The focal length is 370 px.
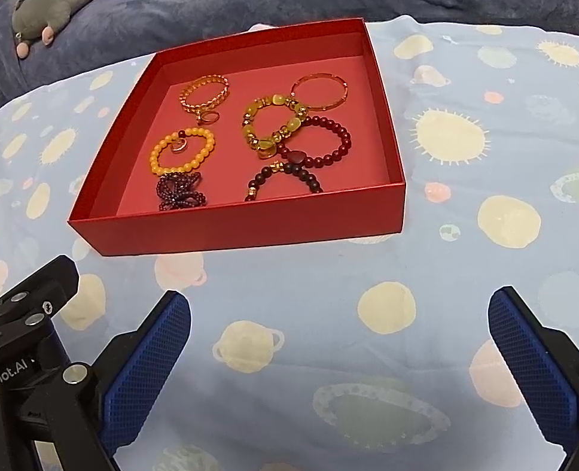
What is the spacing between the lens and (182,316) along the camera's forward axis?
105mm

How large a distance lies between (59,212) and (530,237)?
0.42 meters

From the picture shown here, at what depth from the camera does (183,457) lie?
7.40 inches

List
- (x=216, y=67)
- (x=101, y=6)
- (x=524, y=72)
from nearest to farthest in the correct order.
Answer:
(x=524, y=72), (x=216, y=67), (x=101, y=6)

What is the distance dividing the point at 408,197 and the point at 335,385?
0.14m

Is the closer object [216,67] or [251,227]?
[251,227]

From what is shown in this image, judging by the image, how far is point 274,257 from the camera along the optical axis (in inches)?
9.90

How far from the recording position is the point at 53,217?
1.072ft

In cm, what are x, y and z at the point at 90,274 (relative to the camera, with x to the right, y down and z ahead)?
(-16.7, 3.6, 27.7)

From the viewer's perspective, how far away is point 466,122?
0.933 ft

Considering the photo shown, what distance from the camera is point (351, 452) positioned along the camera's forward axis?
17.4 cm

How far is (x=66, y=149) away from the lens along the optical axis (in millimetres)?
393

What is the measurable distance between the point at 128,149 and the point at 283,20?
0.64m

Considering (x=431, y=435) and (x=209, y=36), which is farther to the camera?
(x=209, y=36)

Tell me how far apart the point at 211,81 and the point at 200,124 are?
0.08 meters

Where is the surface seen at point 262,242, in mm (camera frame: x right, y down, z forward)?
(-19, 5, 253)

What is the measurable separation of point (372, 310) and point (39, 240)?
31.9 centimetres

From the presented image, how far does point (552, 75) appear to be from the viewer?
0.30 m

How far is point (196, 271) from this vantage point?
258 mm

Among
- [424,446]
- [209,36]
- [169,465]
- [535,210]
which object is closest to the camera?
[424,446]

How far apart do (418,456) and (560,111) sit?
321 mm

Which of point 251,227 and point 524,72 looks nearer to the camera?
point 251,227

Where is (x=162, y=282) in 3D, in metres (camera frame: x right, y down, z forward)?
(-0.092, 0.036, 0.259)
